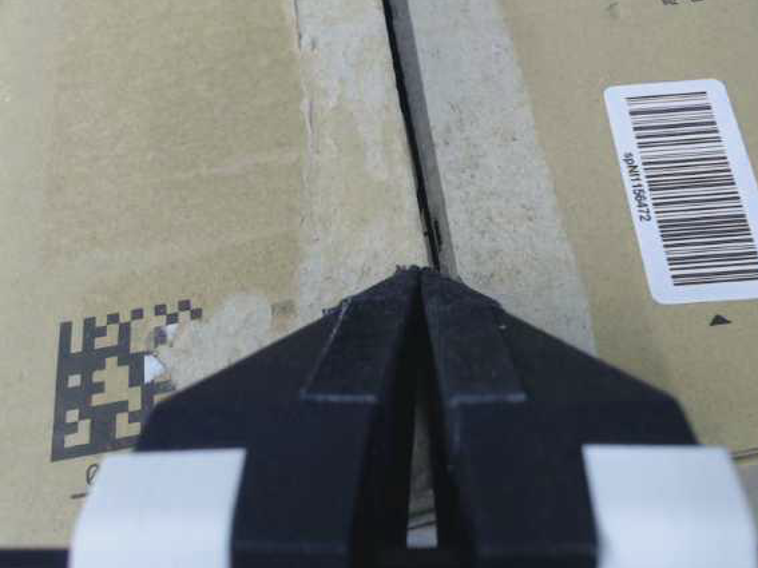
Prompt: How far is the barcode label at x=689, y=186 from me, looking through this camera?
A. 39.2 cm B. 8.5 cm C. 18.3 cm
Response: C

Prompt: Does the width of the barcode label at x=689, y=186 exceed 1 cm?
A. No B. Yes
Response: B

